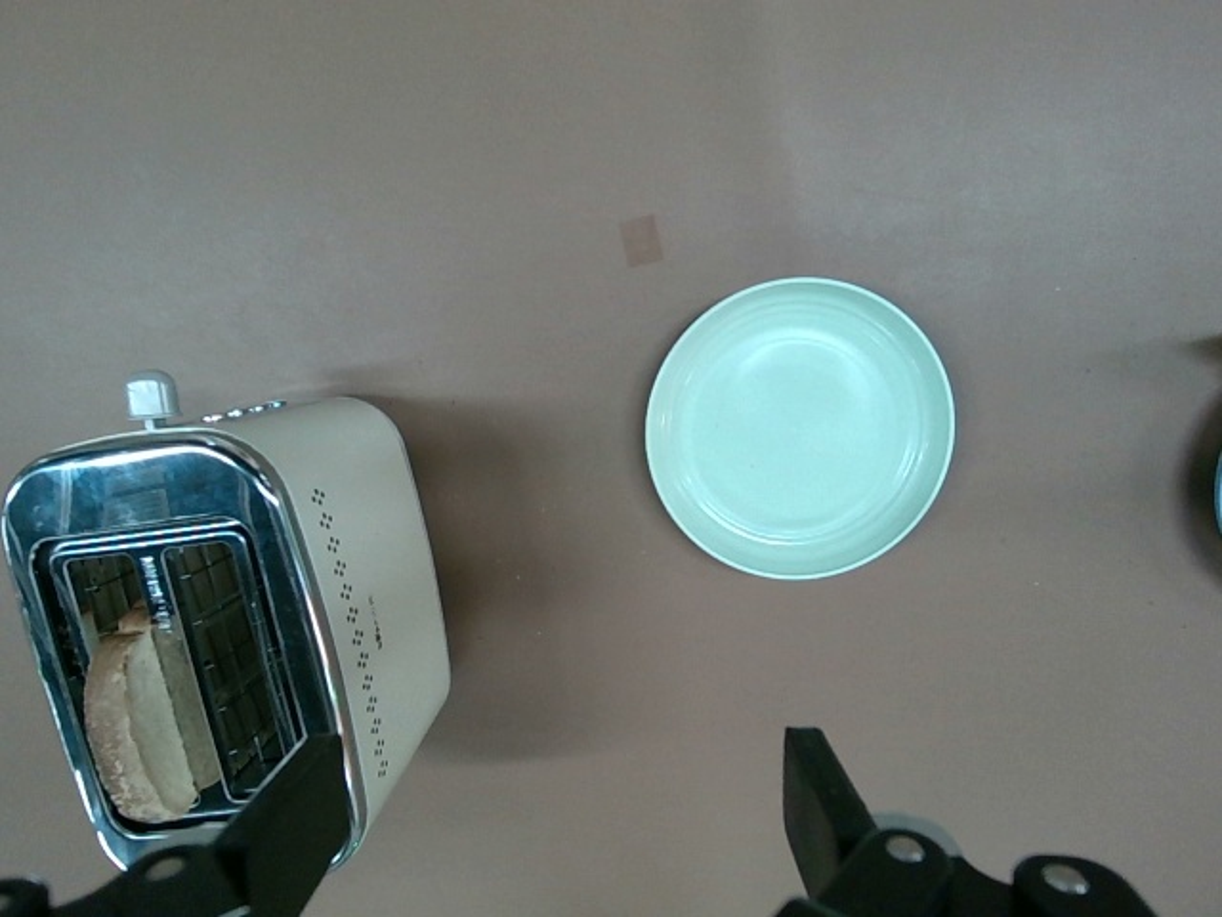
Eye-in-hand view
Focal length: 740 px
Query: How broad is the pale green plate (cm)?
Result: ~20.4 cm
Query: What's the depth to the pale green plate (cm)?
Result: ~49.8 cm
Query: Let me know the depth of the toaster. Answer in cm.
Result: ~40.7 cm
